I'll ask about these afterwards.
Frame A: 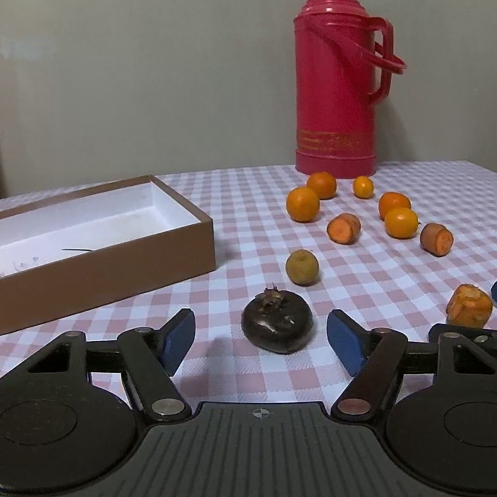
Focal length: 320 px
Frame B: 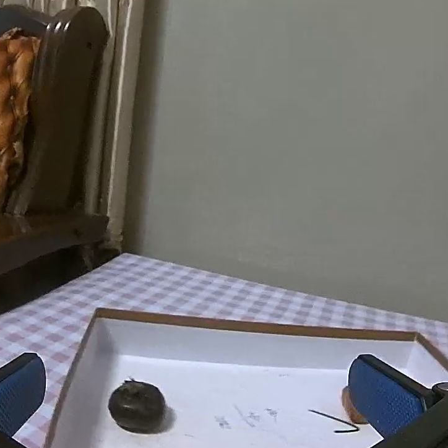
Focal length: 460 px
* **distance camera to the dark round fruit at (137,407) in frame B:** 12.3 inches.
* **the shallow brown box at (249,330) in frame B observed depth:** 16.9 inches.
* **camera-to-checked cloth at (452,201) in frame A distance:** 16.5 inches.
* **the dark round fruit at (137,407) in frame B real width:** 1.6 inches.
